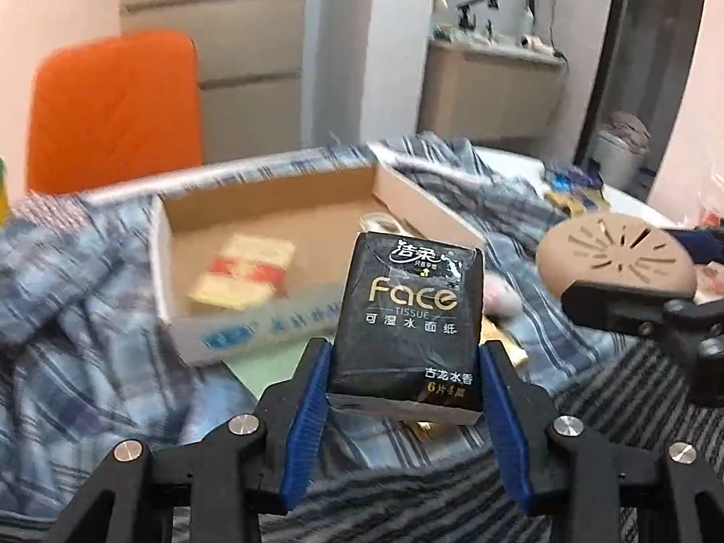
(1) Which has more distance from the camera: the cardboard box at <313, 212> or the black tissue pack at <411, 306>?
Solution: the cardboard box
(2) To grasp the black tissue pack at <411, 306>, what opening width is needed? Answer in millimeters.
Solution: roughly 43 mm
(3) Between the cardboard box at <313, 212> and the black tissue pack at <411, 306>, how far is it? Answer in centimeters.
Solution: roughly 30.4 cm
